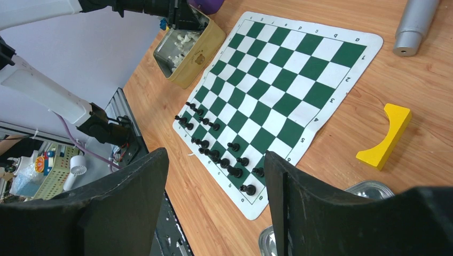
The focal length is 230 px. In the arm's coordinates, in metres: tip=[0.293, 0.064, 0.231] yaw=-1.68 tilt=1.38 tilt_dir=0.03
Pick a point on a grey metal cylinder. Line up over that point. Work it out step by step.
Grey metal cylinder: pixel (417, 16)
Going straight down, the gripper lands at: (319, 196)
Offset right in the picture ≈ 0.162 m
Offset up in the picture ≈ 0.191 m
Picture right, in the arm's axes = (cos(yaw), sin(yaw)) = (cos(-1.68), sin(-1.68)) = (-0.109, -0.994)
Picture up, in the arm's axes = (-sin(yaw), cos(yaw)) = (0.994, -0.109)
Move = offset right * picture right + offset up * picture up = 0.162 * (-0.109, -0.994) + 0.191 * (0.994, -0.109) = (0.172, -0.182) m
Goal = tip + move = (0.293, 0.064) + (0.172, -0.182) = (0.465, -0.118) m
Length of the move = sqrt(0.172^2 + (-0.182)^2) = 0.250 m
Lined up to begin with (within 0.02 m)? 0.250 >= 0.02, so no
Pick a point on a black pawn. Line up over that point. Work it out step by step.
Black pawn: pixel (249, 189)
Going straight down, the gripper lands at: (319, 196)
Offset right in the picture ≈ -0.105 m
Offset up in the picture ≈ 0.022 m
Picture right, in the arm's axes = (cos(yaw), sin(yaw)) = (cos(-1.68), sin(-1.68)) = (-0.109, -0.994)
Picture up, in the arm's axes = (-sin(yaw), cos(yaw)) = (0.994, -0.109)
Move = offset right * picture right + offset up * picture up = -0.105 * (-0.109, -0.994) + 0.022 * (0.994, -0.109) = (0.033, 0.102) m
Goal = tip + move = (0.293, 0.064) + (0.033, 0.102) = (0.326, 0.166) m
Length of the move = sqrt(0.033^2 + 0.102^2) = 0.107 m
Lined up to begin with (within 0.02 m)? 0.107 >= 0.02, so no
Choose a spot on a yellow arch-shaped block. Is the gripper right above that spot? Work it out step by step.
Yellow arch-shaped block: pixel (373, 157)
Going straight down, the gripper lands at: (319, 196)
Offset right in the picture ≈ 0.075 m
Offset up in the picture ≈ 0.032 m
Picture right, in the arm's axes = (cos(yaw), sin(yaw)) = (cos(-1.68), sin(-1.68)) = (-0.109, -0.994)
Picture up, in the arm's axes = (-sin(yaw), cos(yaw)) = (0.994, -0.109)
Move = offset right * picture right + offset up * picture up = 0.075 * (-0.109, -0.994) + 0.032 * (0.994, -0.109) = (0.024, -0.078) m
Goal = tip + move = (0.293, 0.064) + (0.024, -0.078) = (0.317, -0.014) m
Length of the move = sqrt(0.024^2 + (-0.078)^2) = 0.082 m
Lined up (within 0.02 m)? 0.082 >= 0.02, so no
